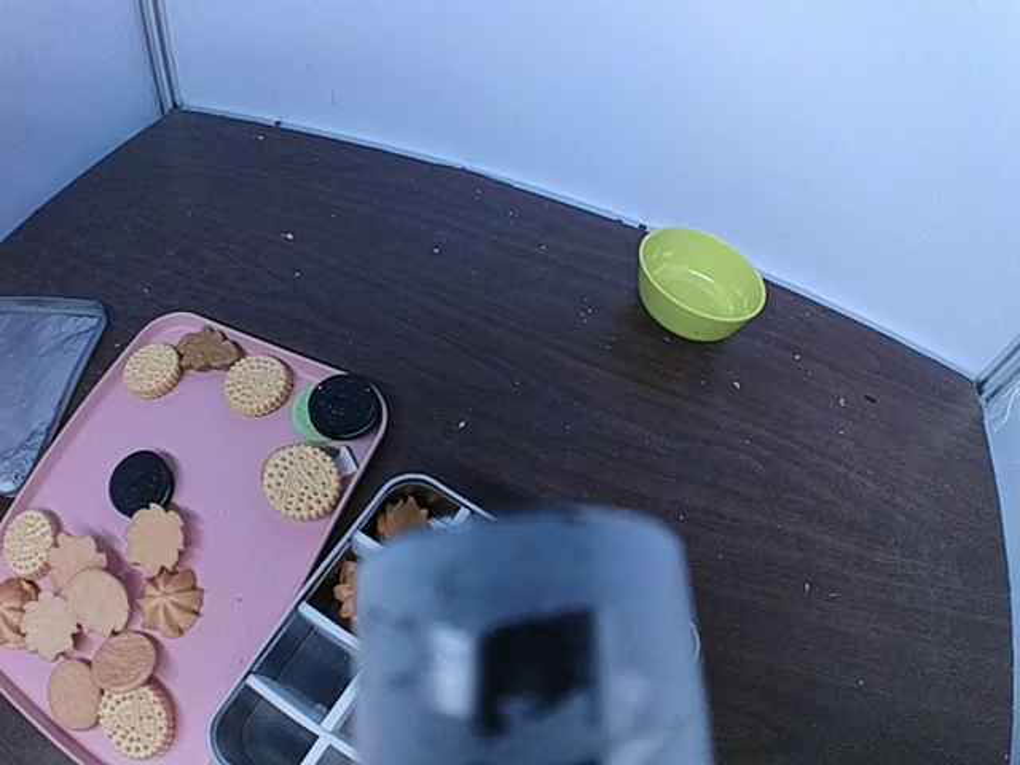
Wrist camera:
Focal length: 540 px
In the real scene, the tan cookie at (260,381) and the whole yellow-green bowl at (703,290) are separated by 37.1 cm, point to point.
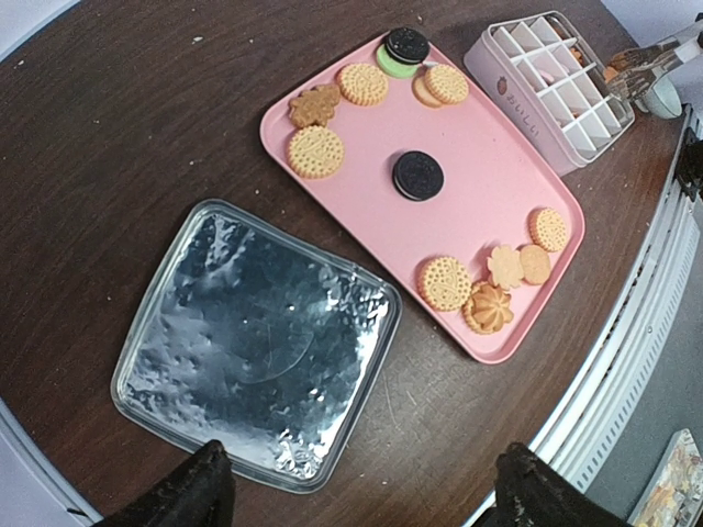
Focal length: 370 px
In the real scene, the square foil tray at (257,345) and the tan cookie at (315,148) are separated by 16.5 cm, point to point.
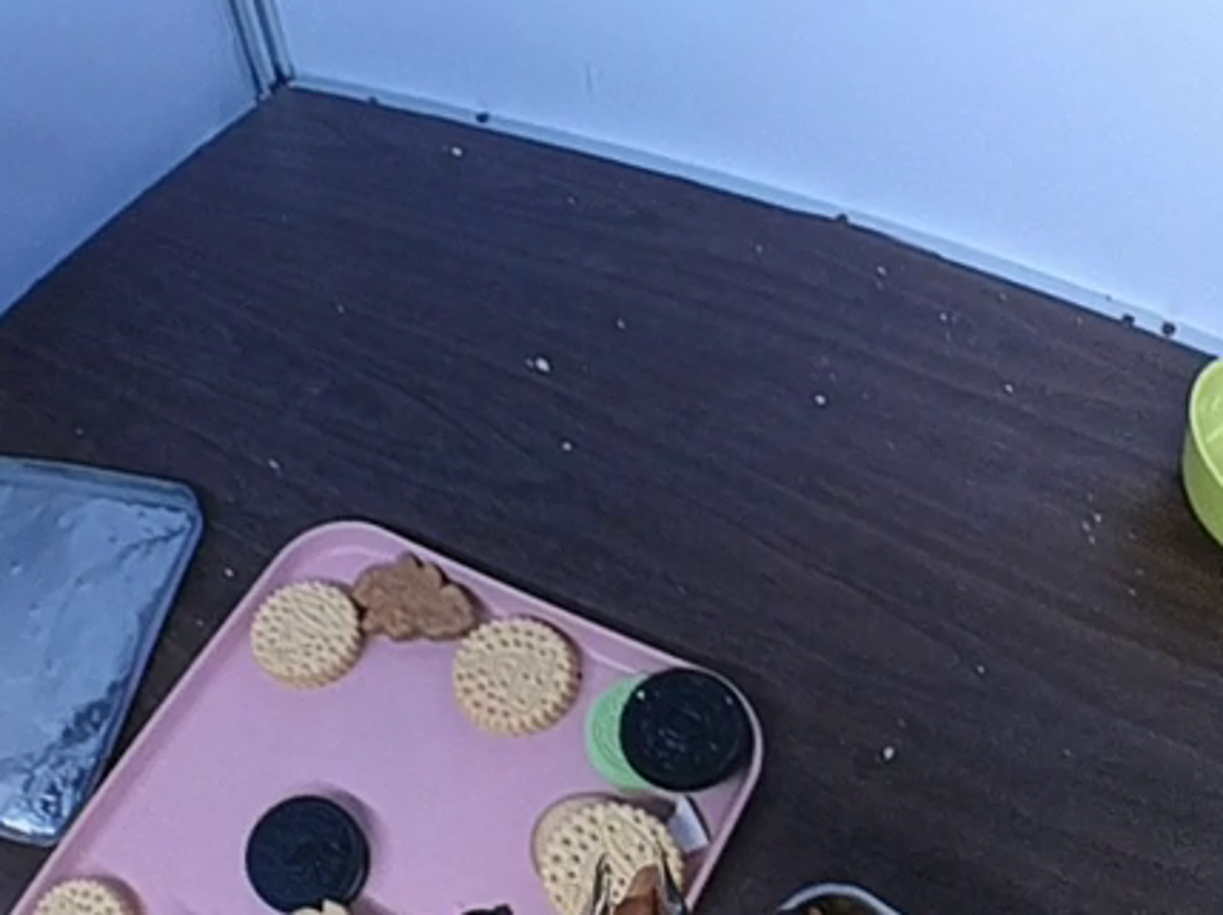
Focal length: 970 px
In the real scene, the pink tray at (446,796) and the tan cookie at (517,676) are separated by 5.3 cm, point to point.
